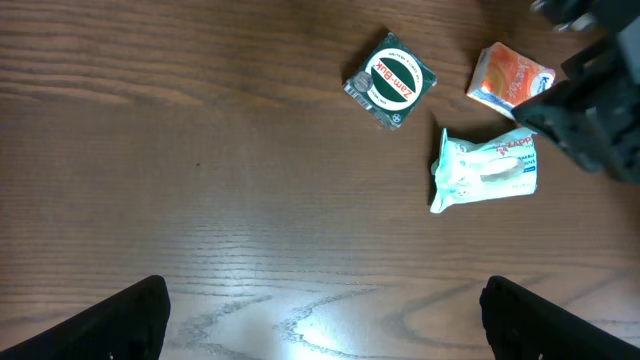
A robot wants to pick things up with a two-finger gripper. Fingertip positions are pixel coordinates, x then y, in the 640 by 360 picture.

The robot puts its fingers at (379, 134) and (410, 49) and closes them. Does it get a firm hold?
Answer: Yes

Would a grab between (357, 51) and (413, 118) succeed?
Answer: Yes

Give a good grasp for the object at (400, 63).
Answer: [[353, 55], [416, 114]]

